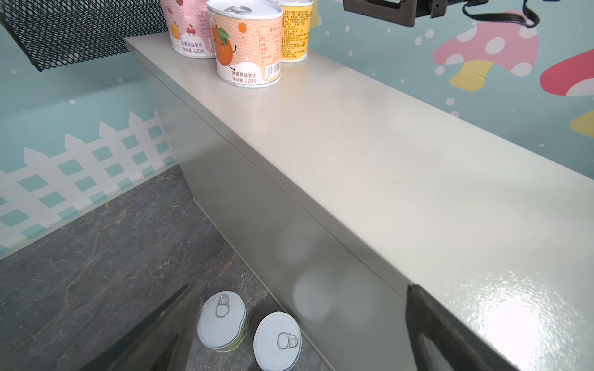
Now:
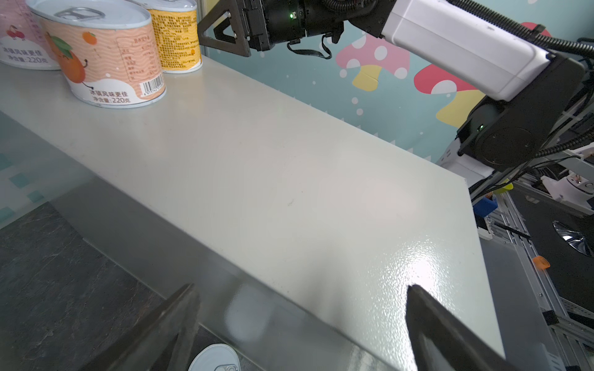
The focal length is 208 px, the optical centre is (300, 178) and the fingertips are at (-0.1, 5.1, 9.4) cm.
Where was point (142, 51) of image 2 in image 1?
[273, 39]
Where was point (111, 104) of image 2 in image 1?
[243, 83]
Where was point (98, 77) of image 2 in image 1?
[240, 60]
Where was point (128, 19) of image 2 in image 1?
[268, 12]
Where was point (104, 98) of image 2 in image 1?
[240, 78]
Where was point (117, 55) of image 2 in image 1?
[256, 41]
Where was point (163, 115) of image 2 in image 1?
[280, 94]
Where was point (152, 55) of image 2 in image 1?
[278, 43]
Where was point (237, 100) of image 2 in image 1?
[340, 86]
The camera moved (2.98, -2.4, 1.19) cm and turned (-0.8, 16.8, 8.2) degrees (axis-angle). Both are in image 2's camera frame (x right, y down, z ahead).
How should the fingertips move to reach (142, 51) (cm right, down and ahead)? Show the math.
In image 1: (273, 39)
Lens distortion: small
Corrected for the turn = (273, 39) rotated by (0.8, -16.8, -8.2) degrees = (183, 31)
Shift in x = 183 - 142 = 41 px
Pixels from centre = 183 - 300 = -117 px
Depth = (focal length · move right - pixels from centre · move ahead) / shift = (208 · 2.98 - (-117) · 1.19) / 41 = (619.84 - (-139.23)) / 41 = 759.07 / 41 = 18.5 cm
Right of the camera ≈ -14.2 cm
Down from the camera ≈ -10.6 cm
From the fingertips = (right, down, depth) - fingertips = (-14.2, -10.6, 18.5) - (-0.1, 5.1, 9.4) = (-14.1, -15.7, 9.1) cm
Would closing now pinch that exact spot? no
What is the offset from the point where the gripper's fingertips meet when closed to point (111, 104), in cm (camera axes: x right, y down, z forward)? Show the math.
In image 1: (243, 83)
Lens distortion: small
Corrected for the turn = (243, 83) rotated by (0.8, -16.8, -8.2) degrees = (153, 80)
Shift in x = 153 - 111 = 42 px
Pixels from centre = 153 - 300 = -147 px
Depth = (focal length · move right - pixels from centre · move ahead) / shift = (208 · 2.98 - (-147) · 1.19) / 42 = (619.84 - (-174.93)) / 42 = 794.77 / 42 = 18.9 cm
Right of the camera ≈ -17.2 cm
Down from the camera ≈ -6.3 cm
From the fingertips = (right, down, depth) - fingertips = (-17.2, -6.3, 18.9) - (-0.1, 5.1, 9.4) = (-17.1, -11.4, 9.5) cm
Would closing now pinch that exact spot? no
